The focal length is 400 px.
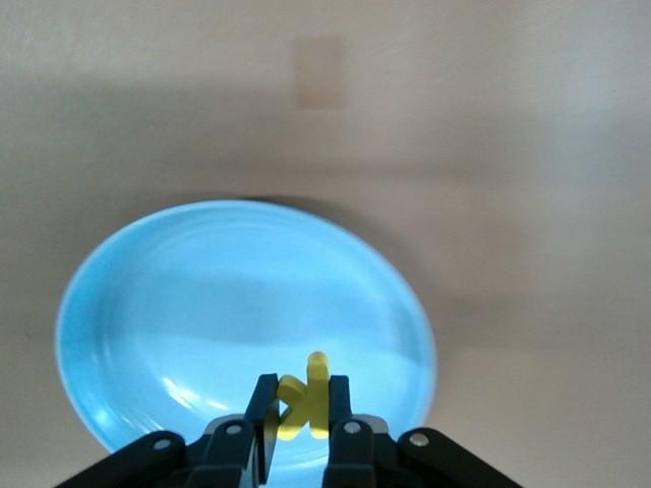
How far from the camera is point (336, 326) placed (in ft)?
0.722

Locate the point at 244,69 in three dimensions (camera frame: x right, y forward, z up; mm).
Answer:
(-38, 178, 81)

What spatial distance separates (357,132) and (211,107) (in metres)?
0.070

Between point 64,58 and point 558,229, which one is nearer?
point 64,58

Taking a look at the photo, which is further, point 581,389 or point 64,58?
point 581,389

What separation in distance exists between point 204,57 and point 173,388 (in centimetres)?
18.5

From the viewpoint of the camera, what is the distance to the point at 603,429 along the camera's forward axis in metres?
0.251

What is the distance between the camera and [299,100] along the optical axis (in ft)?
0.598

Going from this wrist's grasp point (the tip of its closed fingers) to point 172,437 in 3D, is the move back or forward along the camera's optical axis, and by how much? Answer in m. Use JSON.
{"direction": "back", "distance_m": 0.052}

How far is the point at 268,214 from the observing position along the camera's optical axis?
182 mm

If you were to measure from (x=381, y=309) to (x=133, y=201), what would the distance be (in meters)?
0.140

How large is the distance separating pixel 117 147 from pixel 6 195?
0.067 meters

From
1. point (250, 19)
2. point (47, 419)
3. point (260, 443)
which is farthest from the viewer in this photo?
point (47, 419)

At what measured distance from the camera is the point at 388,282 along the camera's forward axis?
0.632 ft

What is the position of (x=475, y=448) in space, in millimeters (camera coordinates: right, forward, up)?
(97, 259, -133)

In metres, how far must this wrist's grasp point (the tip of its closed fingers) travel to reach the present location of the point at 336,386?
0.023

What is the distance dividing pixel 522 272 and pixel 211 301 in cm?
17.0

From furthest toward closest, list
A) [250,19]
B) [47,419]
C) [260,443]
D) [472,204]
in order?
1. [47,419]
2. [472,204]
3. [250,19]
4. [260,443]

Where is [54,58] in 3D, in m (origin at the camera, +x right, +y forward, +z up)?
(-0.124, 0.177, 0.086)

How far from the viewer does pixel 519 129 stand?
18.6 cm

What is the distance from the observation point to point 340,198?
0.652ft

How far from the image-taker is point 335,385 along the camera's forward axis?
0.490ft

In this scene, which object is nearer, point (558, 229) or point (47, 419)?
point (558, 229)

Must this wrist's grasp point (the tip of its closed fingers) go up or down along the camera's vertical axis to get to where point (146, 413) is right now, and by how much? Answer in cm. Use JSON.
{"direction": "down", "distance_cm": 3.9}

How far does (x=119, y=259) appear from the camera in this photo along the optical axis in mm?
193

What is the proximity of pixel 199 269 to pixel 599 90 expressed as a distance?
0.212 m

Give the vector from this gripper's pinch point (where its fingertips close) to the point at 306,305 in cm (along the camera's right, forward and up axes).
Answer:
(-0.2, 5.2, 3.1)
